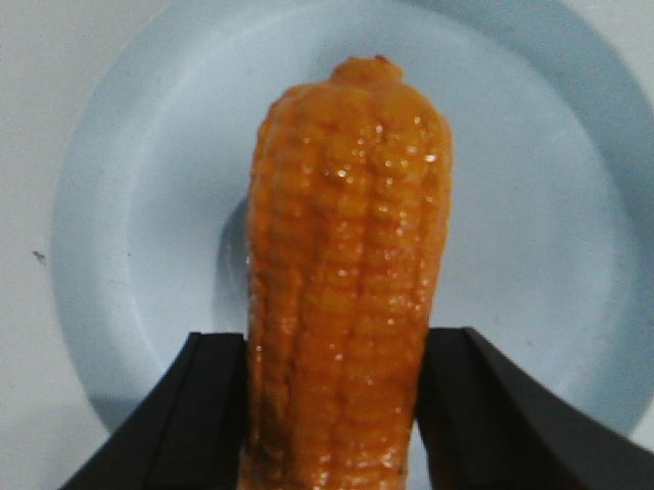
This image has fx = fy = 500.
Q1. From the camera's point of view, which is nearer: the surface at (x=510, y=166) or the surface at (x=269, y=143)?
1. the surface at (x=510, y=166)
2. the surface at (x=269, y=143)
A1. 2.

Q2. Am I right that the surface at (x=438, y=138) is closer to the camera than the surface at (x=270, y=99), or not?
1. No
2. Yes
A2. 2.

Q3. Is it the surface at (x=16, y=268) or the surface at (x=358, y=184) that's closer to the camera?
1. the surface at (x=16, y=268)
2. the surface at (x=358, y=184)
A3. 2.

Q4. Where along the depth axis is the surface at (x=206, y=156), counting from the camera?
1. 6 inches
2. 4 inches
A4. 1.

